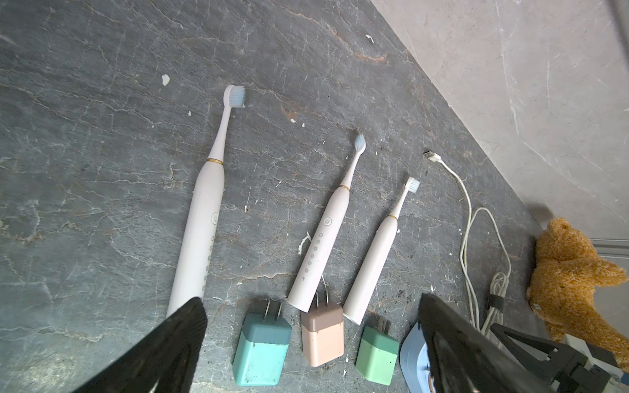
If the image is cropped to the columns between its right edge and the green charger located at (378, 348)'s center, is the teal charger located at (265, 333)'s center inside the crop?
no
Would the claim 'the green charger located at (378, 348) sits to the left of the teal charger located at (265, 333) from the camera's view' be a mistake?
yes
